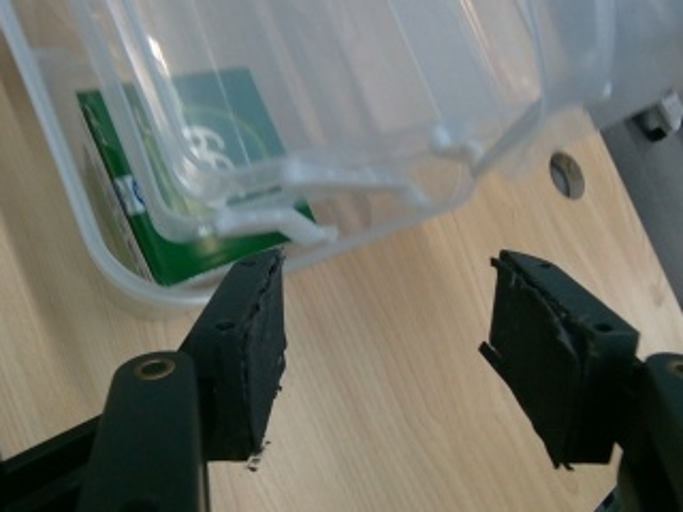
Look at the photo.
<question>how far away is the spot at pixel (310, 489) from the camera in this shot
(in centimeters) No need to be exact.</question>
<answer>27 cm.</answer>
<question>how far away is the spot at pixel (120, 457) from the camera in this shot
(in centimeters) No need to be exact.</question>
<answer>5 cm.</answer>
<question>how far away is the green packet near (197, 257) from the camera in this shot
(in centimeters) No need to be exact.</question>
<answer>18 cm.</answer>
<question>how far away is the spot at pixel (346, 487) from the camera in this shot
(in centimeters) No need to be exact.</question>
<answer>28 cm.</answer>
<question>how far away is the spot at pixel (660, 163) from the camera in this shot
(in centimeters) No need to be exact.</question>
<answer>165 cm.</answer>
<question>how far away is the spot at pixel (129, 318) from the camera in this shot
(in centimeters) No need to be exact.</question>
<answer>24 cm.</answer>
